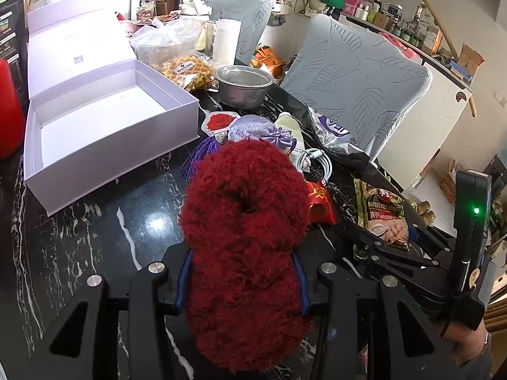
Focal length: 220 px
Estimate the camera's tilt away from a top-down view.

40 degrees

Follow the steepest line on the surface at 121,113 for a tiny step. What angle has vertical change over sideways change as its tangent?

1 degree

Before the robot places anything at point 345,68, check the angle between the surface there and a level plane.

63 degrees

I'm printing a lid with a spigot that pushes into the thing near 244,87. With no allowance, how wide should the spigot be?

8.9cm

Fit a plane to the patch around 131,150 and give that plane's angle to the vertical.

1 degree

